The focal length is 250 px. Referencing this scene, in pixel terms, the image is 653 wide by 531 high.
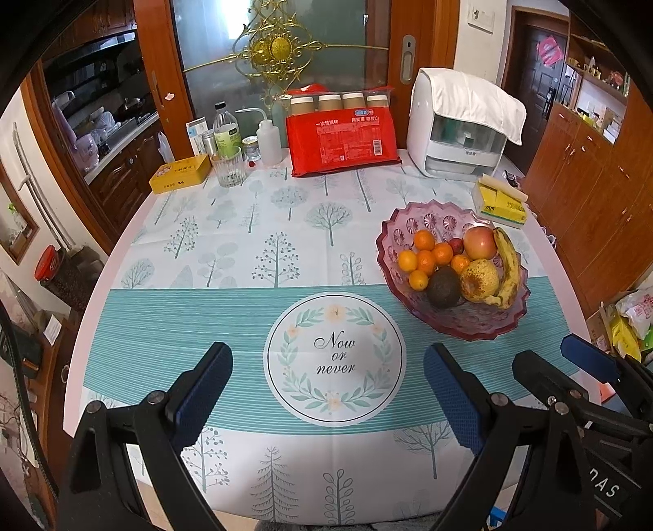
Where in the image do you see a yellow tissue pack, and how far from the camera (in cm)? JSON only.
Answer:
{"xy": [500, 201], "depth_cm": 46.5}

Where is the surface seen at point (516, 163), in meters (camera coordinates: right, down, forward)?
(2.302, -1.358, 2.135)

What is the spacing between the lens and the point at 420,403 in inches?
11.67

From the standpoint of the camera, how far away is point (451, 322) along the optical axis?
1.070 ft

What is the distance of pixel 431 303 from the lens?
360 millimetres

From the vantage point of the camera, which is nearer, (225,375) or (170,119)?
(225,375)

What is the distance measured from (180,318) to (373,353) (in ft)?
1.062

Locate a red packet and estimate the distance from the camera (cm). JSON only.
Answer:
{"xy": [342, 139], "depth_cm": 54.0}

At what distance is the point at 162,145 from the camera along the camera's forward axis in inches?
55.41

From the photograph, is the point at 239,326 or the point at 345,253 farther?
the point at 345,253

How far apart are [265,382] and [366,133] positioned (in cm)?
58.1

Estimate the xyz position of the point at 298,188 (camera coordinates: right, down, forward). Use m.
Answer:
(-0.064, -0.209, 0.570)

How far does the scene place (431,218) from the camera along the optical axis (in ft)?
1.430

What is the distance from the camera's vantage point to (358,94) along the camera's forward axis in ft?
1.650

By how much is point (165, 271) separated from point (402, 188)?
56.7 cm

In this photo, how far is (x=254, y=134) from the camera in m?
0.627

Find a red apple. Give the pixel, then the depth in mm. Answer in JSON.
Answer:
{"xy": [480, 242], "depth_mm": 360}

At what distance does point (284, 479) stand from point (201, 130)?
0.869 m

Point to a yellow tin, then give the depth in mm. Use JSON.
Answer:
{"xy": [180, 174], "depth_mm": 582}

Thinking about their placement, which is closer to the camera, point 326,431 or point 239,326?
point 326,431

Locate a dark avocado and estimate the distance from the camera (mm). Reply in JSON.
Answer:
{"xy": [443, 287], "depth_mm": 346}

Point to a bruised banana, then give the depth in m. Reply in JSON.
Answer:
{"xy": [508, 266], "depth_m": 0.326}

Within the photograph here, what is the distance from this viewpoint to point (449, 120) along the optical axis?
1.484 ft
